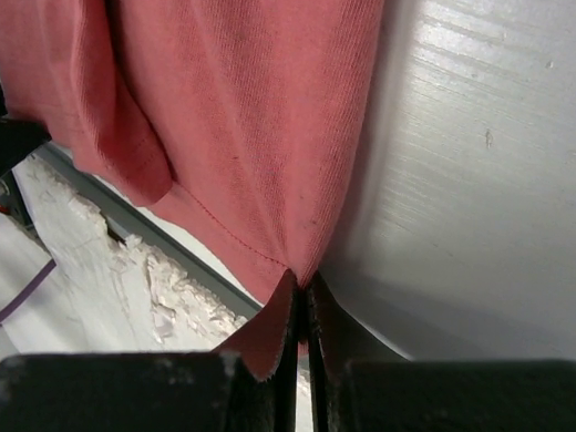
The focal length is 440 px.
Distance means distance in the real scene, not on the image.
Calculate the distance from the spot at pixel 444,340 to the spot at pixel 171,131.
11.6 centimetres

Estimate the real-world distance between the spot at pixel 33,253 and the spot at pixel 201,382.
46.2 centimetres

I need to know which of the spot at pixel 48,28 and the spot at pixel 33,253 is farther from the camera.
The spot at pixel 33,253

quick q: the spot at pixel 444,340 farther from cam than the spot at pixel 171,131?
No

Tell me the distance from the viewpoint to the spot at pixel 201,382.
3.3 centimetres

Which is nearer in depth, the spot at pixel 245,353 or the spot at pixel 444,295?
The spot at pixel 245,353

